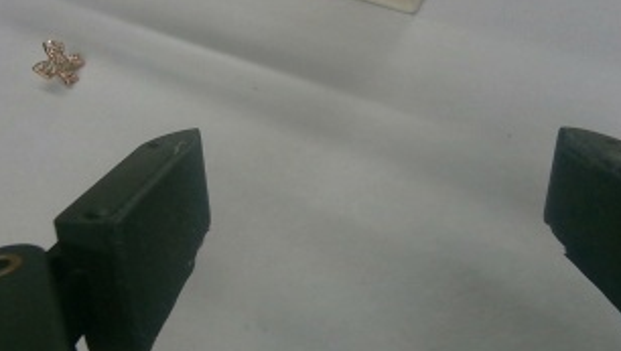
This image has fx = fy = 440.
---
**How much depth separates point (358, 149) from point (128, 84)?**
2.3 centimeters

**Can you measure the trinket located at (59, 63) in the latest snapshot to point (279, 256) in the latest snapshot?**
11.3 centimeters

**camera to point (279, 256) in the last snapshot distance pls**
13.2 centimeters

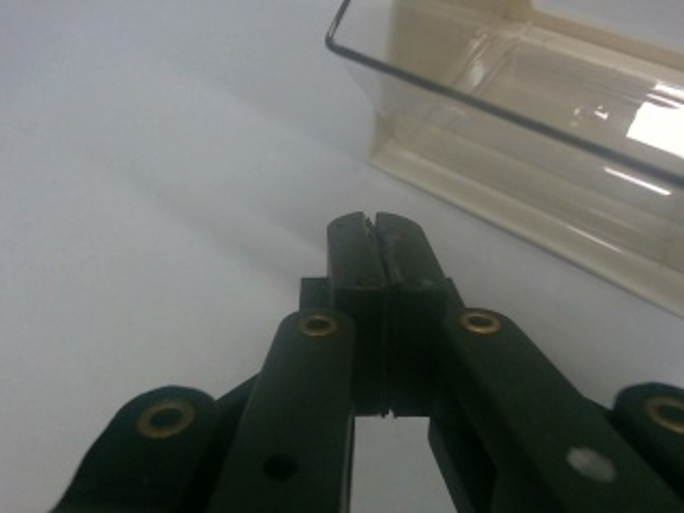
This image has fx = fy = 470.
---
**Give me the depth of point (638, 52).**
21.9 centimeters

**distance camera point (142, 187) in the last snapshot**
20.6 centimeters

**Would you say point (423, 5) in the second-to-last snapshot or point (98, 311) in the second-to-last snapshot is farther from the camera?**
Point (423, 5) in the second-to-last snapshot

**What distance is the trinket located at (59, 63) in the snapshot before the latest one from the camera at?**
17.0 centimeters

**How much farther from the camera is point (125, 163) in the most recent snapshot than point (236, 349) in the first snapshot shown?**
9.3 centimeters

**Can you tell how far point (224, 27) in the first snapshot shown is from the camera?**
17.7 centimeters

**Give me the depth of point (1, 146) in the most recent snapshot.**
22.6 centimeters

